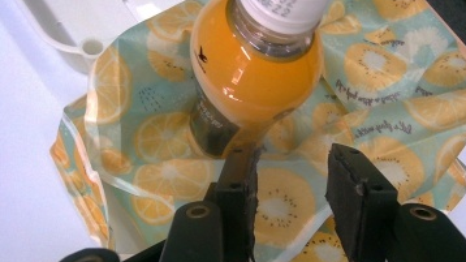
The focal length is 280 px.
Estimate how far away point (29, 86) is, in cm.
20.9
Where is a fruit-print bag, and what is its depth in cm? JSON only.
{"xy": [395, 103], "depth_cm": 19.2}
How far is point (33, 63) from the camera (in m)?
0.214
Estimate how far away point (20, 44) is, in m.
0.215
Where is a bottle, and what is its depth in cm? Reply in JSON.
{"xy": [257, 51], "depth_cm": 10.4}
